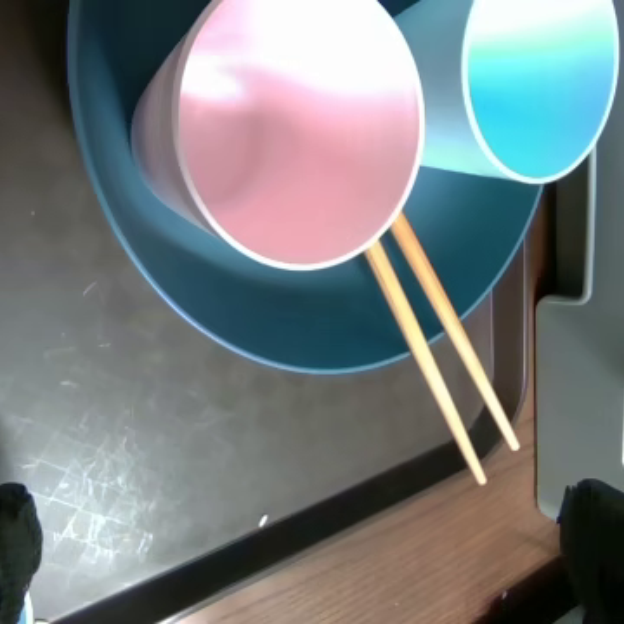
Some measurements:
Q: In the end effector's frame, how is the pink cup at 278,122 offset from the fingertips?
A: 0.6 cm left / 4.3 cm up / 15.0 cm forward.
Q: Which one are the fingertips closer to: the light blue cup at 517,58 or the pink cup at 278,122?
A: The pink cup.
